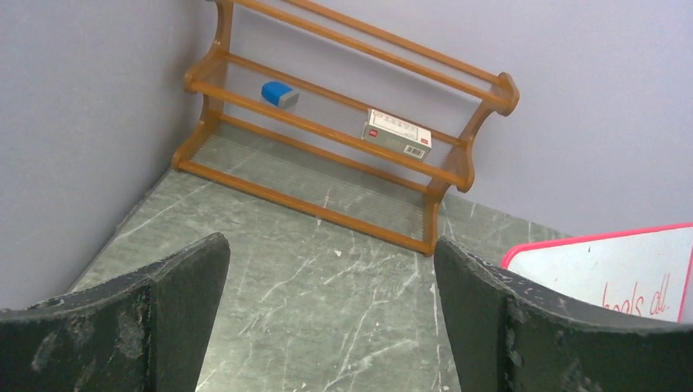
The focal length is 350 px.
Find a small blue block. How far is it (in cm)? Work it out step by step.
Location: (280, 94)
Edge pixels: (263, 85), (295, 103)
Size in pixels = sqrt((295 - 263)^2 + (103 - 85)^2) = 37 px
True size ≈ 5.9 cm
Depth = focal length * true size / size in pixels = 350 * 5.9 / 37 = 55.8 cm
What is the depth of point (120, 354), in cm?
7.7
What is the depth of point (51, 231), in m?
0.390
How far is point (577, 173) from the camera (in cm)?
76.2
